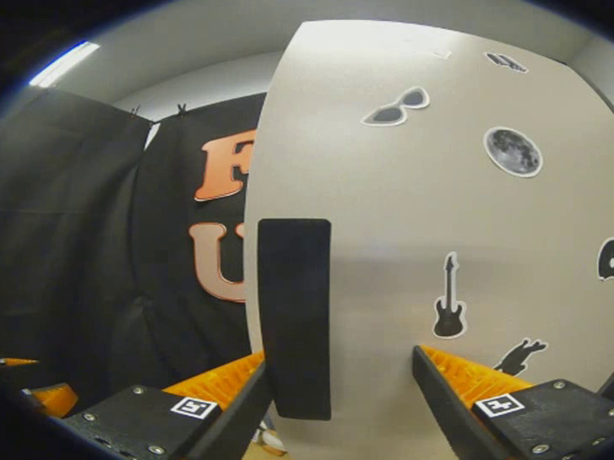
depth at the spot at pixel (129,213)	593mm
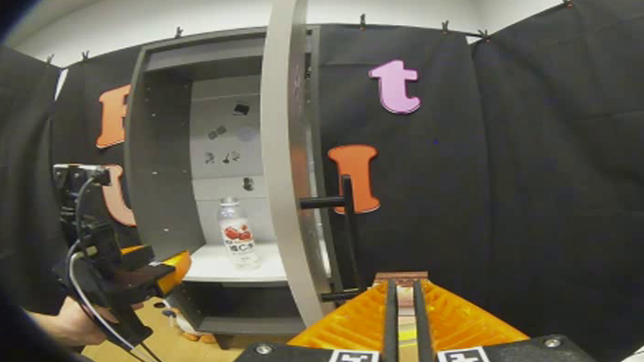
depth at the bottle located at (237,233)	628mm
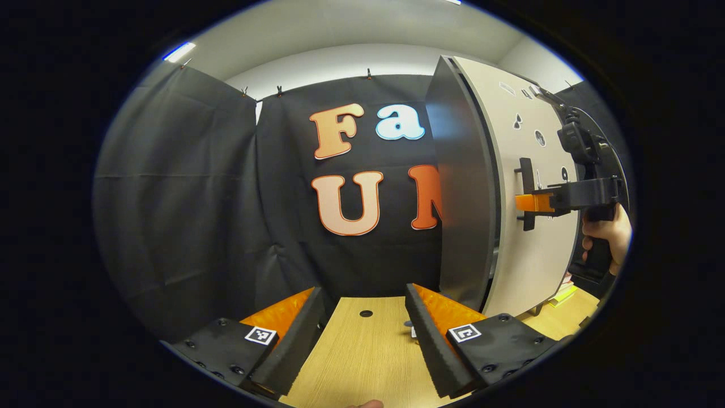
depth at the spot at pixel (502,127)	249mm
